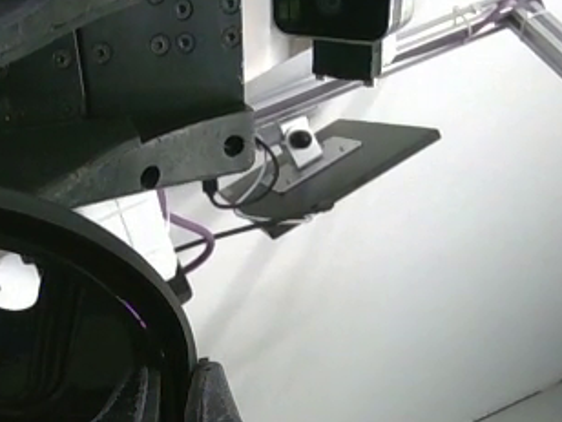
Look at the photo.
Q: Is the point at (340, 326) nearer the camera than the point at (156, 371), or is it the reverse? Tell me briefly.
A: The point at (156, 371).
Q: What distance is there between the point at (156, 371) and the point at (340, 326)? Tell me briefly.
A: Just about 142 centimeters.
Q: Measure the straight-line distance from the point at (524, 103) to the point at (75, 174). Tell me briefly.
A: Just about 118 centimeters.
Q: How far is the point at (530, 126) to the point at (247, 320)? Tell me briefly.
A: approx 61 centimeters
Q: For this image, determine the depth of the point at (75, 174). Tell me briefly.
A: It's roughly 19 centimeters from the lens.
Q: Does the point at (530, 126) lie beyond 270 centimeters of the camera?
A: no
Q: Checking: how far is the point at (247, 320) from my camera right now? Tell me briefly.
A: Around 136 centimeters.
